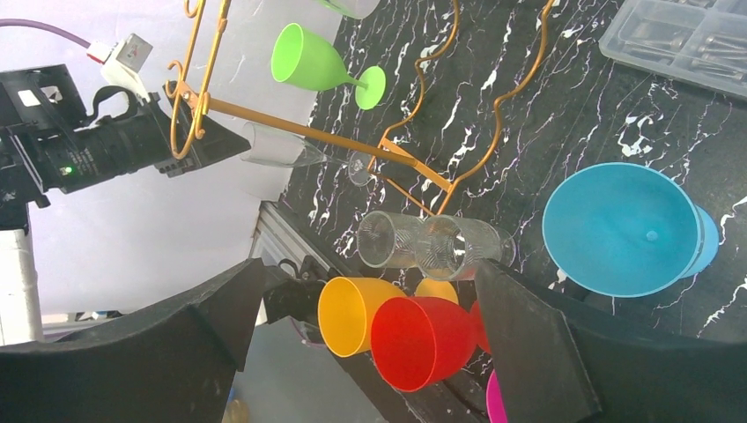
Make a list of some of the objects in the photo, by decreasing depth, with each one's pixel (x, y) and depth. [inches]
- yellow plastic cup: [427, 287]; 21.0 in
- green plastic goblet: [300, 58]; 20.3 in
- clear drinking glass: [269, 145]; 20.3 in
- clear drinking glass: [384, 240]; 19.0 in
- clear drinking glass: [448, 248]; 16.4 in
- red plastic cup: [417, 343]; 15.4 in
- clear plastic tray: [700, 42]; 12.2 in
- blue plastic cup: [615, 229]; 12.0 in

